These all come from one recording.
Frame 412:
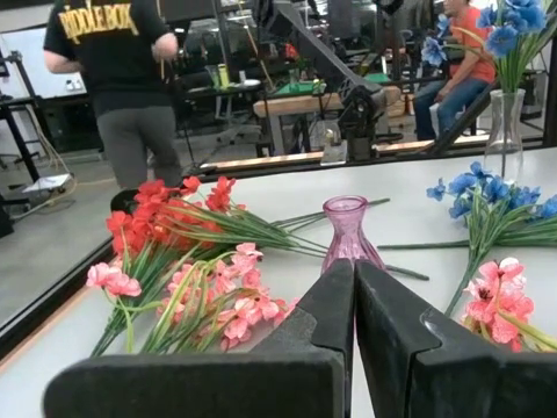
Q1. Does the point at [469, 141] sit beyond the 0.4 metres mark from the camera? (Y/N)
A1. Y

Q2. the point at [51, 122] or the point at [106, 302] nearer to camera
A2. The point at [106, 302] is in front.

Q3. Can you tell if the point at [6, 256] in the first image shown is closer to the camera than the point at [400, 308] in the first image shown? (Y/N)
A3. N

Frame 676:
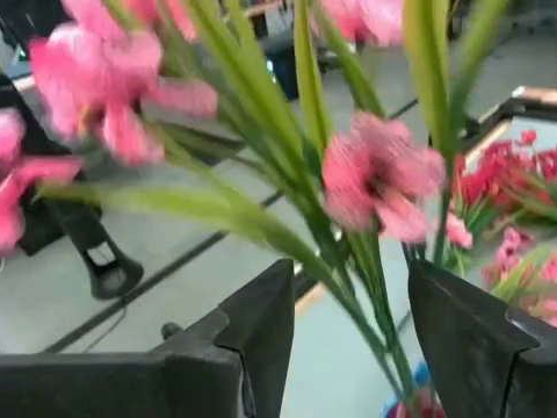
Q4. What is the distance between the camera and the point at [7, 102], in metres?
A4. The depth is 1.46 metres.

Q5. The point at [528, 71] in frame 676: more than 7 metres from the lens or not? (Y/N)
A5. N

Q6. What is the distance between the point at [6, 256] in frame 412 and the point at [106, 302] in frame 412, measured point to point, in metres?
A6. Around 3.08 metres.

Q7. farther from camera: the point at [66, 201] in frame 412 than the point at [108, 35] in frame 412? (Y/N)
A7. Y

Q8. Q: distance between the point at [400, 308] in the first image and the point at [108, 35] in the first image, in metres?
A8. Roughly 1.77 metres.

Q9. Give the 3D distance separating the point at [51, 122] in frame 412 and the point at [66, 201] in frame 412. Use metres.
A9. Somewhere around 1.73 metres.

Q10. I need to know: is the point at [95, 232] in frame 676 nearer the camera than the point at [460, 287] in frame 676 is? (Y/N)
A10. N

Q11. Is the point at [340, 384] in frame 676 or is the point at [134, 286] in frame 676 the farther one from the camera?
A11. The point at [134, 286] in frame 676.

